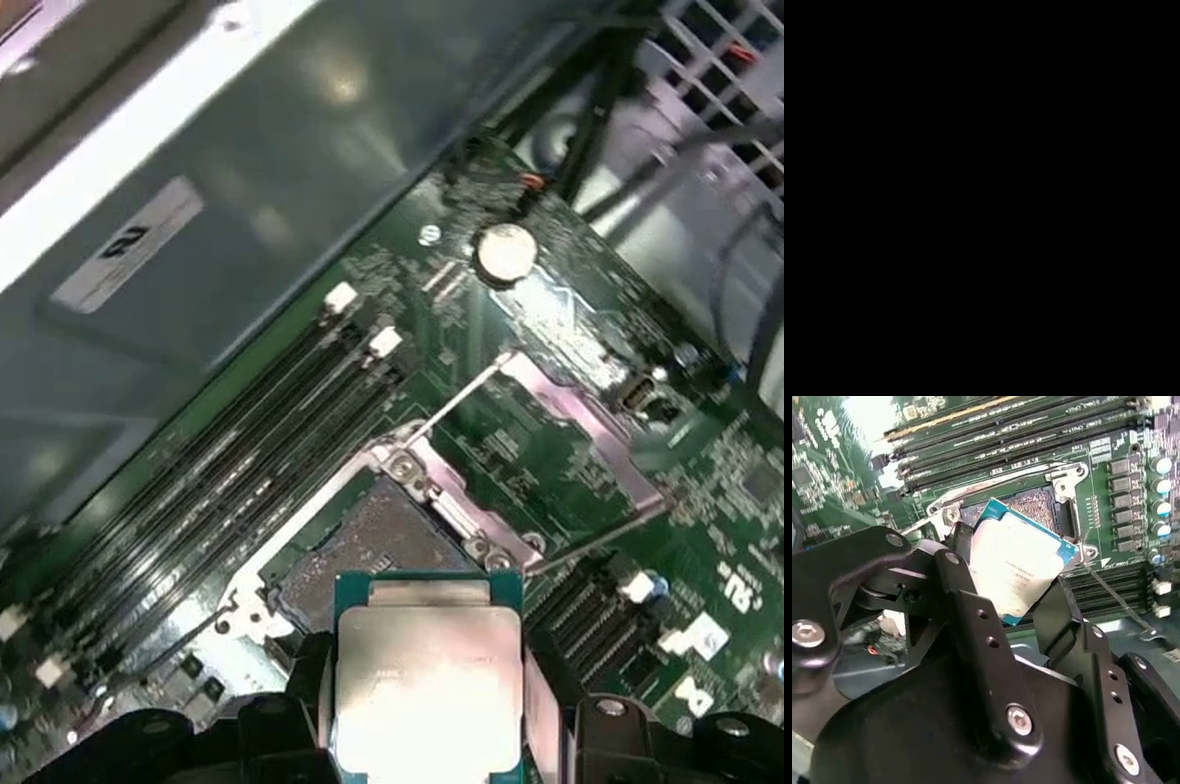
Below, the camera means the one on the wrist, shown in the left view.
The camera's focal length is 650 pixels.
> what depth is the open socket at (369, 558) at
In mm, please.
About 220 millimeters
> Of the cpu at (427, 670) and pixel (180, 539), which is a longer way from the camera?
Pixel (180, 539)
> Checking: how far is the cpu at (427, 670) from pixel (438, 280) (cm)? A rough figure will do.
About 13 centimeters
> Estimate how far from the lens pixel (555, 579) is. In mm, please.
About 225 millimeters
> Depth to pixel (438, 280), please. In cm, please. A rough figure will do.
About 23 centimeters
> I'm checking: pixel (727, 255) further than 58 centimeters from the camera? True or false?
False
